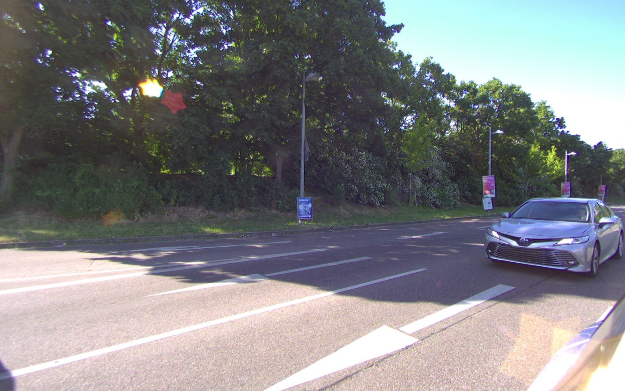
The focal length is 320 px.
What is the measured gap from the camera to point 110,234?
385 inches

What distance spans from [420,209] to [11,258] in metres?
20.0

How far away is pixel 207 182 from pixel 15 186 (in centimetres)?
649

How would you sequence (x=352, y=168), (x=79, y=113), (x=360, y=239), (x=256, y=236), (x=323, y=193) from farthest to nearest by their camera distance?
(x=352, y=168) > (x=323, y=193) > (x=79, y=113) > (x=256, y=236) > (x=360, y=239)

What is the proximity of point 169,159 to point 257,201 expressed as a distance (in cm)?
444

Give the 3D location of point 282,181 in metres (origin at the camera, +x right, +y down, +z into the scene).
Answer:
(-1.50, -0.58, 19.07)

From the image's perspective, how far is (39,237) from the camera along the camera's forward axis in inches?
351

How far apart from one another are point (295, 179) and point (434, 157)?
14026 millimetres

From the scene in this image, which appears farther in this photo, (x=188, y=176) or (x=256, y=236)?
(x=188, y=176)

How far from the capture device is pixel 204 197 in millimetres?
14584

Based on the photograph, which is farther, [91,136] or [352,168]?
[352,168]

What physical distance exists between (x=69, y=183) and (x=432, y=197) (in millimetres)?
20829

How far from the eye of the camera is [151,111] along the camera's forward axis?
11.7 metres

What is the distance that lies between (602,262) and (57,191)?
620 inches

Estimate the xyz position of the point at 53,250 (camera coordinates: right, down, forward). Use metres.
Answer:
(-6.46, 1.42, 8.19)

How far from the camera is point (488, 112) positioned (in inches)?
1050

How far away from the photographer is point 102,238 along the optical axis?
9.39m

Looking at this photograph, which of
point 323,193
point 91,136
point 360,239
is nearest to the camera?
point 360,239

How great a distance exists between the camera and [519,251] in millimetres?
6257

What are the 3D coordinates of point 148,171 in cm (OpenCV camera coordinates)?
(-814, -100, 1644)

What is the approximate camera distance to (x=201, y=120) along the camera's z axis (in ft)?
41.7

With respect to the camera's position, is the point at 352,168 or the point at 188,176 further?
the point at 352,168

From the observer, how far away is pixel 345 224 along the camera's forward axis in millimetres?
14093
